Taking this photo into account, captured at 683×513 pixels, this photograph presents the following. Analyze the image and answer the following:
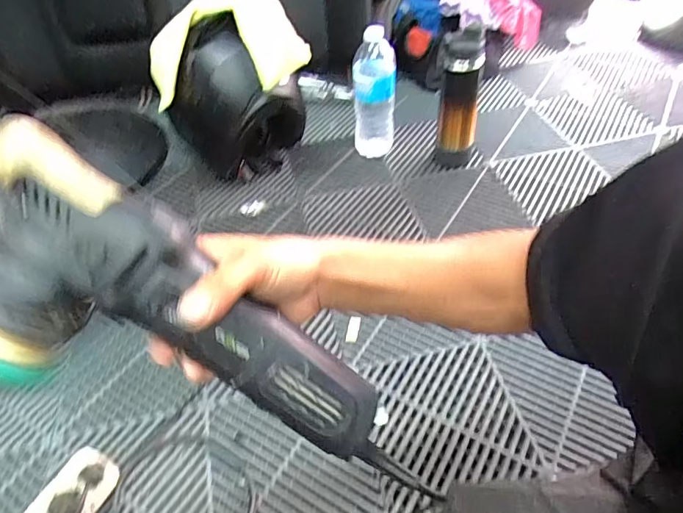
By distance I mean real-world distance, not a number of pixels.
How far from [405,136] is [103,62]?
0.71 m

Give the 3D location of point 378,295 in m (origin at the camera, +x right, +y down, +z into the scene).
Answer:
(0.029, 0.030, 0.382)

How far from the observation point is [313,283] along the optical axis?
0.35 m

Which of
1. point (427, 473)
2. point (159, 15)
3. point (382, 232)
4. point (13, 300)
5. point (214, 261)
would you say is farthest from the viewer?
point (159, 15)

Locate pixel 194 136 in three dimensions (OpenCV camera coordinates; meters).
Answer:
(-0.285, -0.233, 0.955)

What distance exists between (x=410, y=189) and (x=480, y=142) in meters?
0.20

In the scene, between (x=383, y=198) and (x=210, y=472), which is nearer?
(x=210, y=472)

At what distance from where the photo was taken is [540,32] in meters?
1.38

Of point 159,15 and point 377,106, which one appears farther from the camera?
point 159,15

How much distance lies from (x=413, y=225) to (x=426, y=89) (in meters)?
0.42

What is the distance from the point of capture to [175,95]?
873 millimetres

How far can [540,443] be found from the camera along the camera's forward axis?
609mm

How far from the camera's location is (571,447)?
60.6cm

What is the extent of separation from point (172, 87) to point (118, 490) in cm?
64.1

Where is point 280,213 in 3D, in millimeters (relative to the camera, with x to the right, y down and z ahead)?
(-114, -81, 927)

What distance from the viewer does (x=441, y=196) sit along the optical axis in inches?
36.41

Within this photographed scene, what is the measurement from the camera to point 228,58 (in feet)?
2.71

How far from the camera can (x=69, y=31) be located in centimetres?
108.4

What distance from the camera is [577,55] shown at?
4.329 feet

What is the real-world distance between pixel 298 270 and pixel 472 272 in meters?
0.15

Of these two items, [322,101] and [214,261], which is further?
[322,101]

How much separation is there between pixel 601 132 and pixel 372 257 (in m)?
0.91

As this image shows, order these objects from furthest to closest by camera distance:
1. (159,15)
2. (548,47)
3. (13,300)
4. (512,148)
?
1. (548,47)
2. (159,15)
3. (512,148)
4. (13,300)
